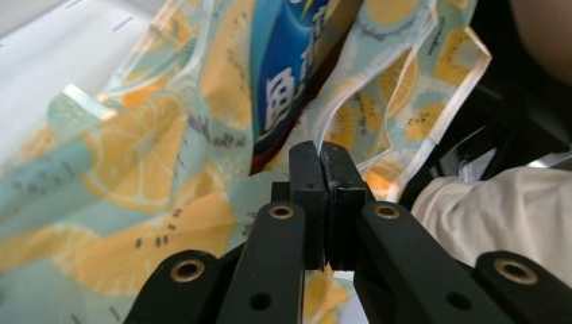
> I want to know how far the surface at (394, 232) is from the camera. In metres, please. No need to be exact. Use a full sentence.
The surface at (394, 232) is at a depth of 0.07m.
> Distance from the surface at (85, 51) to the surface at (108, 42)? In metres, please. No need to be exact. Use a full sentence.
A straight line from the surface at (108, 42) to the surface at (85, 51) would be 0.03m long.
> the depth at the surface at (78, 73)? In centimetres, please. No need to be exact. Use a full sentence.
The distance between the lens and the surface at (78, 73) is 29cm.
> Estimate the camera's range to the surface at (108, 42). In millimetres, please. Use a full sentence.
Looking through the camera, the surface at (108, 42) is about 321mm away.
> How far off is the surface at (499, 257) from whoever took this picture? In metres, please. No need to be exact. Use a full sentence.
The surface at (499, 257) has a depth from the camera of 0.06m.
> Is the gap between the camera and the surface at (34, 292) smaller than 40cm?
yes
